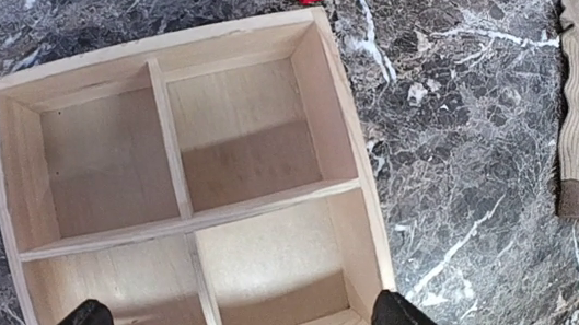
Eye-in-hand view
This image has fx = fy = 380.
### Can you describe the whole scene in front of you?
I'm looking down at a pale wooden box split into four compartments, all of which look empty, on a dark grey marbled surface with white veins. A piece of ribbed beige fabric with a brown edge lies at the right, and a bit of something red shows at the top. The dark tips of my gripper are visible along the bottom.

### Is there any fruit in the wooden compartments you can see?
No, they look empty.

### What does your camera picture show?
It shows an open wooden box with four sections on a dark marbled surface, with some ribbed beige fabric off to the right.

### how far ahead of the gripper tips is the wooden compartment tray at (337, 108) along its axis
8.5 cm

